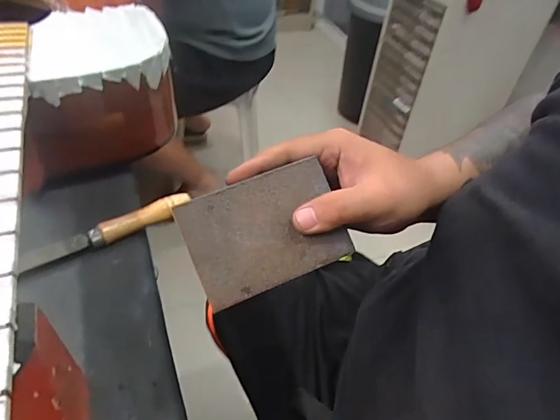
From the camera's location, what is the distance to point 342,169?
27.9cm

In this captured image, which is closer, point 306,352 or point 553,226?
point 553,226

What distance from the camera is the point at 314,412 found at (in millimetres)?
433

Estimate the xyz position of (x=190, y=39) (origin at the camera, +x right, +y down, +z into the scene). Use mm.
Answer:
(-231, -436, 1061)

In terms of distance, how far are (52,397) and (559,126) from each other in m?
0.289

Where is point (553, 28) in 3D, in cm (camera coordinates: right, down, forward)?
(84.1, -55.7, 130.6)

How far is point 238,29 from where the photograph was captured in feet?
3.492

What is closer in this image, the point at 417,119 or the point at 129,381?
the point at 129,381

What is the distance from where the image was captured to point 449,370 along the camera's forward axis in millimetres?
224

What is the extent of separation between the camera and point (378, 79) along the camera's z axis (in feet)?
4.689

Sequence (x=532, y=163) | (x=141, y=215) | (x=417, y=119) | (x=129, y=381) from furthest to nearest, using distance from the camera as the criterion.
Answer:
1. (x=417, y=119)
2. (x=141, y=215)
3. (x=129, y=381)
4. (x=532, y=163)

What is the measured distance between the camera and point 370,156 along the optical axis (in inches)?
11.03

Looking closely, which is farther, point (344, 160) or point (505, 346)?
point (344, 160)

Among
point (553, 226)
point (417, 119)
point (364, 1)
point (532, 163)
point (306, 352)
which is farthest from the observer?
point (364, 1)

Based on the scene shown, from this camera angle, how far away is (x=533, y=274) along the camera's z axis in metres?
0.187

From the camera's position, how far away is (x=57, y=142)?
0.402 metres

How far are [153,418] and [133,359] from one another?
0.148 feet

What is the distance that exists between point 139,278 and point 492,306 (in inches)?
9.95

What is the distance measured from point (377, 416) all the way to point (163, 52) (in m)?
0.362

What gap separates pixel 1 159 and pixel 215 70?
891 millimetres

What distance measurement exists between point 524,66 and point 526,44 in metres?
0.080

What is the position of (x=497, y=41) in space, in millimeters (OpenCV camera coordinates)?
(632, -488, 1229)

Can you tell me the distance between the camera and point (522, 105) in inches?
14.95
